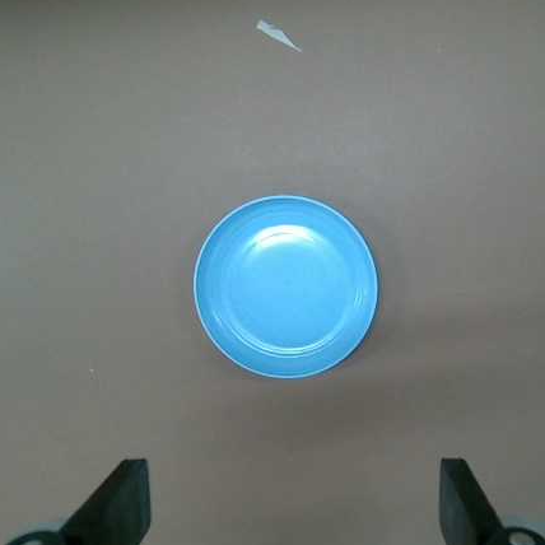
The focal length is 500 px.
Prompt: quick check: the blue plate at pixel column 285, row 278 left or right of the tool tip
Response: Left.

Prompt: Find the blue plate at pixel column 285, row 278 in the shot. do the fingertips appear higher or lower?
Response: Lower.

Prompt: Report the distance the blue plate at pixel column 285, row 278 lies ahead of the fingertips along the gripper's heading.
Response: Approximately 0.390 m.

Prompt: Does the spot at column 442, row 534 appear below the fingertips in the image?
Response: Yes.

